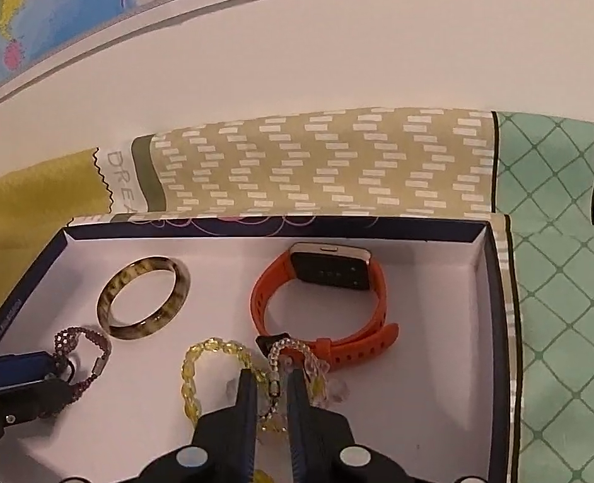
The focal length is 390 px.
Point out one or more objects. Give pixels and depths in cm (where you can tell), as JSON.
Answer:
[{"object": "orange watch", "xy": [328, 294], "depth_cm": 20.0}, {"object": "yellow bead necklace", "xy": [212, 364]}, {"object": "patterned bedspread", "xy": [579, 320], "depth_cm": 15.1}, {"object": "clear crystal chain", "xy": [302, 364]}]

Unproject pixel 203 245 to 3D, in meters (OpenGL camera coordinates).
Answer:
(-0.057, -0.002, -0.236)

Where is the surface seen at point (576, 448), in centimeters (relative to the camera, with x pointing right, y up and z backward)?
(11.7, -7.8, -11.0)

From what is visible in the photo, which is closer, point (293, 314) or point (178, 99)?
point (293, 314)

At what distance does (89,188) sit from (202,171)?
13.9cm

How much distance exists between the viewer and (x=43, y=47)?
11.06 inches

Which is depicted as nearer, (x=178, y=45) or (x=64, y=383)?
(x=64, y=383)

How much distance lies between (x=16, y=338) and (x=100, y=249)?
0.093 metres

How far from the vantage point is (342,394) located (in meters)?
0.157

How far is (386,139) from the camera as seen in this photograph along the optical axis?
0.259 metres

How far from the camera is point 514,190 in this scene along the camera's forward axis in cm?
24.7

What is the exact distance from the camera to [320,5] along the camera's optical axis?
0.228m

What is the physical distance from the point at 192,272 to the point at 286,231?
65 millimetres

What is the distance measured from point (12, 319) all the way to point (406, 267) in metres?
0.265

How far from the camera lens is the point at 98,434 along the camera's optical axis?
0.529ft

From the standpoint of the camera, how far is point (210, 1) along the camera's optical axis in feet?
0.781

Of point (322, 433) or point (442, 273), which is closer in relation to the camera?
point (322, 433)

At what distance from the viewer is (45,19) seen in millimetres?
258
